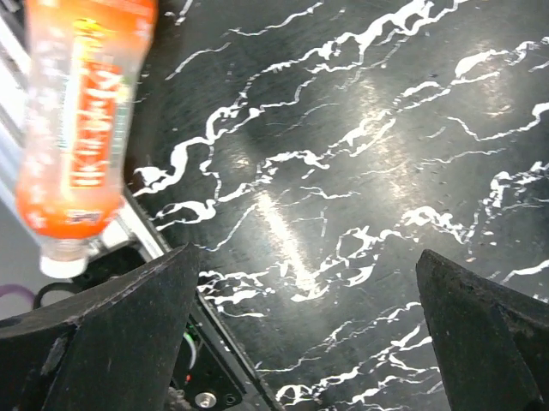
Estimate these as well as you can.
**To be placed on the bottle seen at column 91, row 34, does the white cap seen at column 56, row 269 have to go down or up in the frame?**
up

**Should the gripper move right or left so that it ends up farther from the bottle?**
right

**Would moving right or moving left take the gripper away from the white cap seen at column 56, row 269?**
right

